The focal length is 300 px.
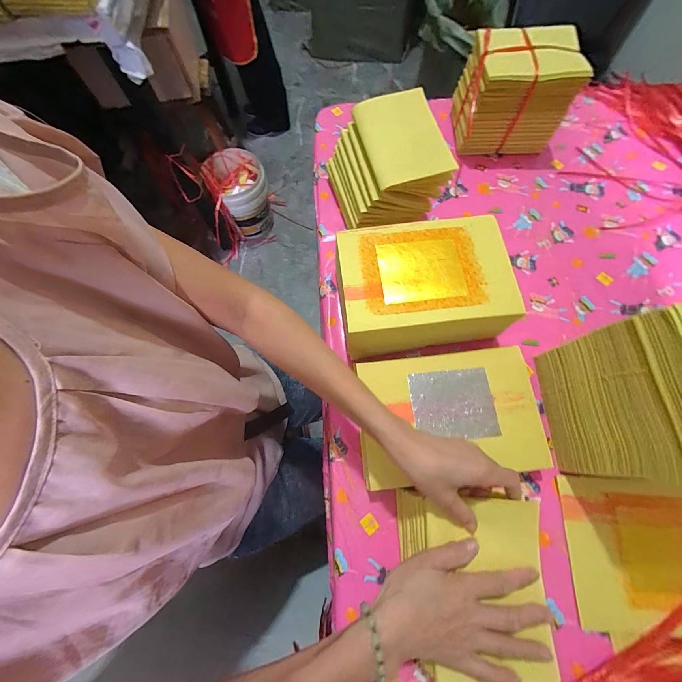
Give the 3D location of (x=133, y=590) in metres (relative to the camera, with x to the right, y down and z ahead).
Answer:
(-0.150, 0.179, 0.219)

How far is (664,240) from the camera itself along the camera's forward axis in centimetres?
51.5

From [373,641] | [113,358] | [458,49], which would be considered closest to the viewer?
[113,358]

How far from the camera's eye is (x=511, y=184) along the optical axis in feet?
1.814

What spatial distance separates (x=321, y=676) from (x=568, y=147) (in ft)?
2.804

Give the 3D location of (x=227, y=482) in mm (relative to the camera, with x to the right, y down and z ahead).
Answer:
(-113, 142, 304)

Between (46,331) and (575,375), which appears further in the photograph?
(575,375)

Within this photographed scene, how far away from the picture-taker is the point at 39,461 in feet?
0.503

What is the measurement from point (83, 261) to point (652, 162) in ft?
2.843

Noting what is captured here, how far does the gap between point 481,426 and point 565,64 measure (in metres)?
0.550

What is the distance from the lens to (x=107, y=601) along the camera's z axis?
0.195 meters

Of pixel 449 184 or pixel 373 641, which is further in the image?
pixel 449 184

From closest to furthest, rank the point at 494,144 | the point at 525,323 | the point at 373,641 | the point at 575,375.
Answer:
1. the point at 373,641
2. the point at 575,375
3. the point at 525,323
4. the point at 494,144

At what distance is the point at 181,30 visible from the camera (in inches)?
42.65

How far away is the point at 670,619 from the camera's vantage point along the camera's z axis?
35.5cm

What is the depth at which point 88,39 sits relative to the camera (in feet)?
2.142

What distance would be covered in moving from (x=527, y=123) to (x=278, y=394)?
645 mm

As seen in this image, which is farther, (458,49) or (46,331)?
(458,49)

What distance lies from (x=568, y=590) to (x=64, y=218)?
590 millimetres

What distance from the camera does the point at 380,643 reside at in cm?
25.9

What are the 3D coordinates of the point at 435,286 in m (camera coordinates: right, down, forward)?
(0.123, -0.071, 0.396)

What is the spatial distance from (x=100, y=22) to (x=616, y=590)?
130.6cm

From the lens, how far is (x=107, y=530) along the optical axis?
0.185m
